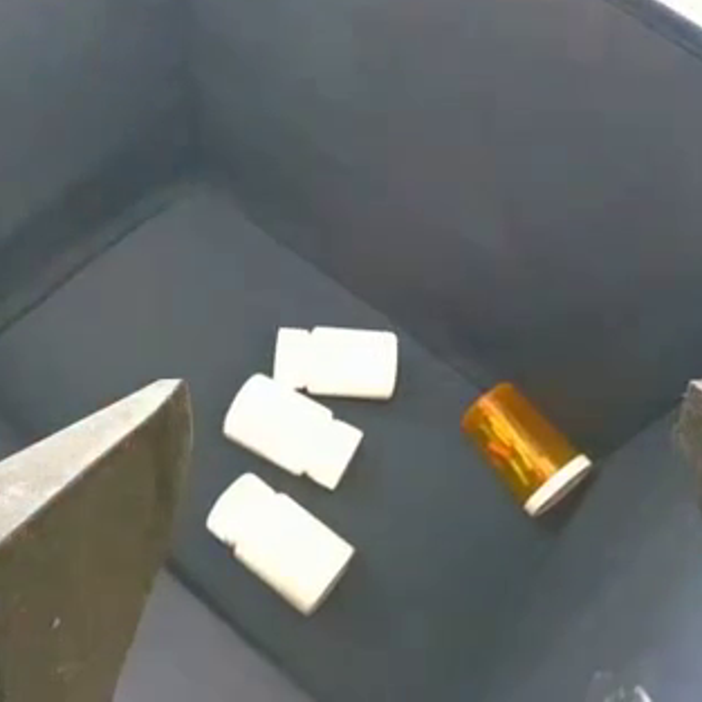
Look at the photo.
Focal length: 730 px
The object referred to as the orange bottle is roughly 7.4 cm long.
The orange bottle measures 4.3 cm across.
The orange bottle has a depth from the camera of 41.5 cm.
